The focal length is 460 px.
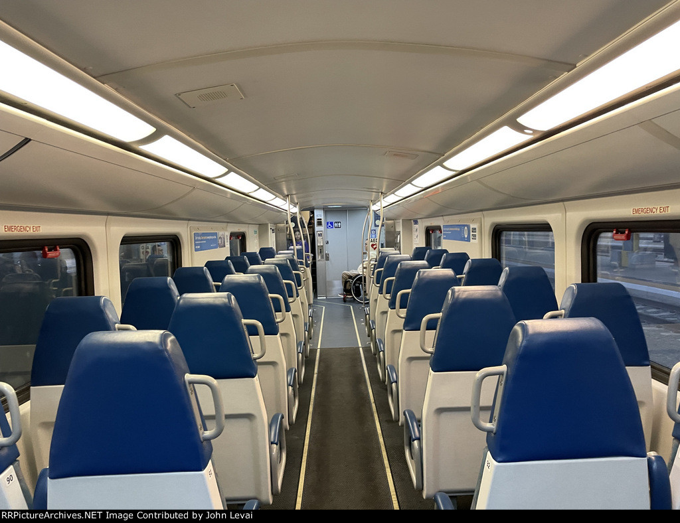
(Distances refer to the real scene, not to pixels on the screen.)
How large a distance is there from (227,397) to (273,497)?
1211 millimetres

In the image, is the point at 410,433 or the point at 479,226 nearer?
the point at 410,433

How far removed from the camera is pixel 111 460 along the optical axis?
140 cm

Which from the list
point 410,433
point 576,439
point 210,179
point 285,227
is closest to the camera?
point 576,439

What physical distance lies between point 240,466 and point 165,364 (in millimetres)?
1609

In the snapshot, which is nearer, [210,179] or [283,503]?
[283,503]

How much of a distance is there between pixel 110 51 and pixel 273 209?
829 cm

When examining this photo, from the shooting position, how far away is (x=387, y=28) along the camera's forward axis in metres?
1.78

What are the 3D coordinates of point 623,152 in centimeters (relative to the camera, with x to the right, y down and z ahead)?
(157, -60, 254)

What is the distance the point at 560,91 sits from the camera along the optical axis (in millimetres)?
2162

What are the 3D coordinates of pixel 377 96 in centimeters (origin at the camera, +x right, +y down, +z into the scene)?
(22, -96, 267)

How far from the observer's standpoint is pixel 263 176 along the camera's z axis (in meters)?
5.75

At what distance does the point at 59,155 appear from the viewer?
2.43m

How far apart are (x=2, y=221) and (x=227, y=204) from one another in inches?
147

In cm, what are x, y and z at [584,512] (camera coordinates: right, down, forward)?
(76, 78, 143)

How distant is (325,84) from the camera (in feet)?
7.98

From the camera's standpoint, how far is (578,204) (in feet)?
14.2

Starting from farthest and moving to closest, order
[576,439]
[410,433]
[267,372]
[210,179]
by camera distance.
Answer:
1. [210,179]
2. [267,372]
3. [410,433]
4. [576,439]

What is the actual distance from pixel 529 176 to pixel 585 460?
2847 millimetres

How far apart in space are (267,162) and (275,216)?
22.0 ft

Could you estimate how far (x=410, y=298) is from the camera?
142 inches

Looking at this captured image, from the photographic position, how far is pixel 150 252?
623 cm

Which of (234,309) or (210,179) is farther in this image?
(210,179)
